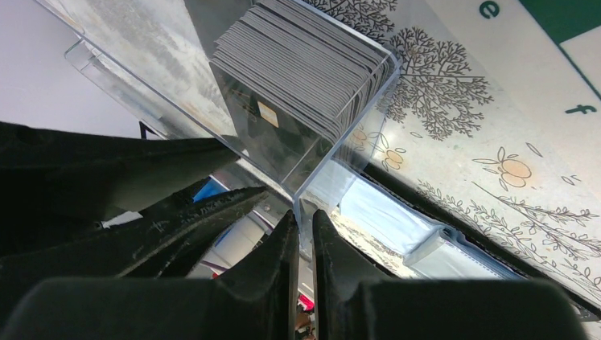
Estimate, in the real 3D scene, the distance from the surface at x=68, y=178 to the surface at x=588, y=169. Reply in plain English. 17 cm
How far away does the surface at x=68, y=178 sit from the point where this was shot? Reply in plain English. I'd estimate 12 cm.
I want to know how far the surface at x=69, y=266 is from the camera. Reply in plain English. It's about 10 cm away.
camera to the surface at x=67, y=248 distance pls
Reply in plain English. I'd estimate 10 cm.
How much distance separates the camera from the surface at x=527, y=313? Reply in plain English. Approximately 3 cm.
